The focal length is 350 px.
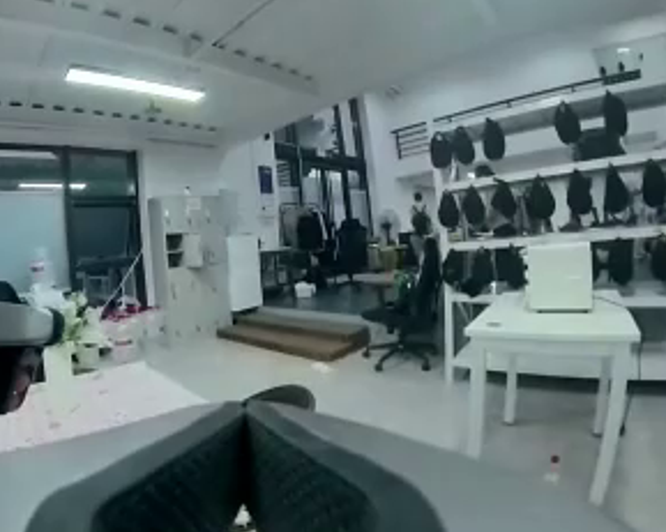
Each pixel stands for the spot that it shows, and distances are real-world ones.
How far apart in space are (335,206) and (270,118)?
6.798 feet

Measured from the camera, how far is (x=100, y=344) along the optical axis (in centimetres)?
317.4

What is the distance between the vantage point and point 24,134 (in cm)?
273.7

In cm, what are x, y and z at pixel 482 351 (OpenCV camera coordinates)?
(56.1, 31.6, 129.8)

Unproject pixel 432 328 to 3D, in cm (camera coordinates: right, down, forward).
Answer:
(82.4, 51.3, 293.8)

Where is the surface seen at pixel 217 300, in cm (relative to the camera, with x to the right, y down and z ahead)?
(-144.5, 46.1, 426.3)

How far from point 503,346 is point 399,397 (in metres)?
1.345

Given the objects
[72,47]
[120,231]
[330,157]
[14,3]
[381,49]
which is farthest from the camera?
[330,157]

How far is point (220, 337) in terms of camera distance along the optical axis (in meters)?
4.103

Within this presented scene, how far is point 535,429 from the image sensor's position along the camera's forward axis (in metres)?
1.839

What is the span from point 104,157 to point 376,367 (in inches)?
158.51

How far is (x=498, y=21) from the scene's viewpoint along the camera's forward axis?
8.358 feet

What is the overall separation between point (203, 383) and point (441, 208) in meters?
2.319

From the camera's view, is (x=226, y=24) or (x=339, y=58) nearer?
(x=226, y=24)

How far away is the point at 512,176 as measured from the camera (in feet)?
7.167

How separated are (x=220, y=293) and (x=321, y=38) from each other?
10.386 feet

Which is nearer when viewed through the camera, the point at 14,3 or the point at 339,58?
the point at 14,3

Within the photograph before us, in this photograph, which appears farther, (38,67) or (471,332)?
(38,67)

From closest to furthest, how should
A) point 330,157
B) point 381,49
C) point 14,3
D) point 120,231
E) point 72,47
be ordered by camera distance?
point 14,3 → point 72,47 → point 381,49 → point 120,231 → point 330,157

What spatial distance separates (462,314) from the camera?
2.851 metres

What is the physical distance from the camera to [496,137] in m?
2.200

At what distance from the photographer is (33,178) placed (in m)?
3.005

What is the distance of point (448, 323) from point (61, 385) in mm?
2391
